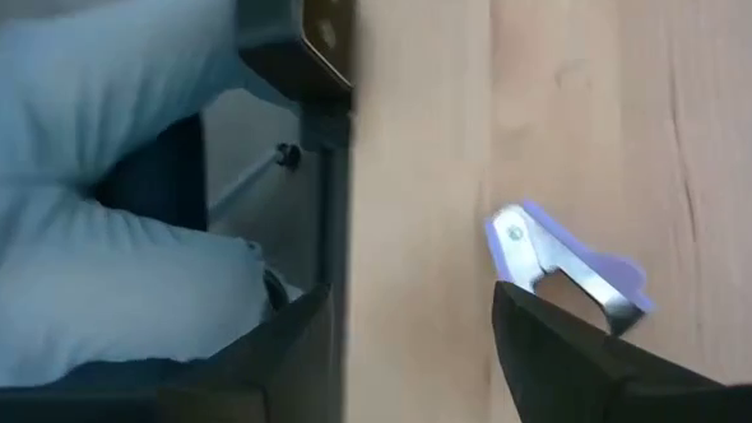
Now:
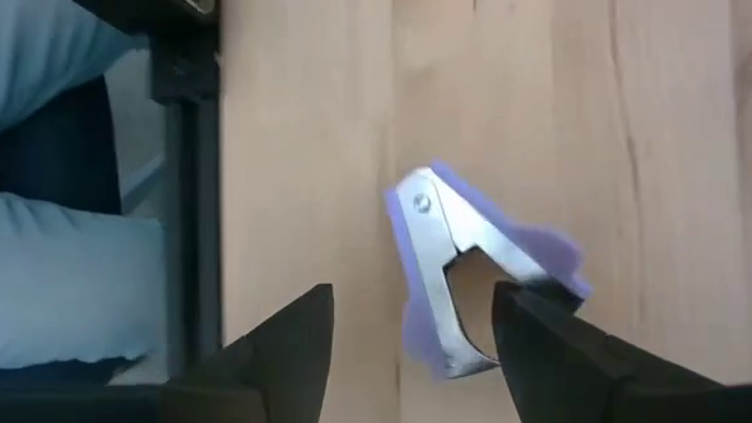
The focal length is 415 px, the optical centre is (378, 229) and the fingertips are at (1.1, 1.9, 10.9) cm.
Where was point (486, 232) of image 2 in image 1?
[567, 258]
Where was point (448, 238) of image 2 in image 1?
[535, 261]
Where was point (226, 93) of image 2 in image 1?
[356, 142]
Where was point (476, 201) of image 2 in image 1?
[558, 234]
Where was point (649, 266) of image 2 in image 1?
[705, 289]
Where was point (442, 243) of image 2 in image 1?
[531, 265]
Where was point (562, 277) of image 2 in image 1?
[629, 293]
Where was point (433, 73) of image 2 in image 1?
[525, 133]
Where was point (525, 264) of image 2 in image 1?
[599, 282]
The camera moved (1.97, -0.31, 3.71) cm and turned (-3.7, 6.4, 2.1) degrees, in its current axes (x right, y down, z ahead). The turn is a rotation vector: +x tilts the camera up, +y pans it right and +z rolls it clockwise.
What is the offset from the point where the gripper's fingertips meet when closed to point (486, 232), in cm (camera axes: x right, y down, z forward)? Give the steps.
Match in image 1: (567, 258)
Lens distortion: small
With the camera's turn undone = (567, 258) rotated by (3.7, -6.4, -2.1) degrees = (514, 225)
Disparity in x = 514 - 486 = 28 px
Pixels from centre = 514 - 378 = 136 px
Depth = (focal length * move right - pixels from centre * move ahead) / disparity = (415 * 1.97 - 136 * 3.71) / 28 = (817.55 - 504.56) / 28 = 312.99 / 28 = 11.2 cm
Right of the camera = (x - centre x) * depth / focal length = (486 - 378) * 11.2 / 415 = 2.9 cm
Down from the camera = (y - centre y) * depth / focal length = (232 - 229) * 11.2 / 415 = 0.1 cm
Offset = (right, down, depth) - fingertips = (2.9, 0.1, 11.2) - (1.1, 1.9, 10.9) = (1.8, -1.8, 0.3) cm
If I closed now, would that point be between the fingertips? maybe
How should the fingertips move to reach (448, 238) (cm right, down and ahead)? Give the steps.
Match in image 1: (535, 261)
Lens distortion: small
With the camera's turn undone = (535, 261) rotated by (3.7, -6.4, -2.1) degrees = (484, 229)
Disparity in x = 484 - 448 = 36 px
Pixels from centre = 484 - 378 = 106 px
Depth = (focal length * move right - pixels from centre * move ahead) / disparity = (415 * 1.97 - 106 * 3.71) / 36 = (817.55 - 393.26) / 36 = 424.29 / 36 = 11.8 cm
Right of the camera = (x - centre x) * depth / focal length = (448 - 378) * 11.8 / 415 = 2.0 cm
Down from the camera = (y - centre y) * depth / focal length = (238 - 229) * 11.8 / 415 = 0.3 cm
Offset = (right, down, depth) - fingertips = (2.0, 0.3, 11.8) - (1.1, 1.9, 10.9) = (0.9, -1.6, 0.9) cm
If I closed now, would that point be between the fingertips? maybe
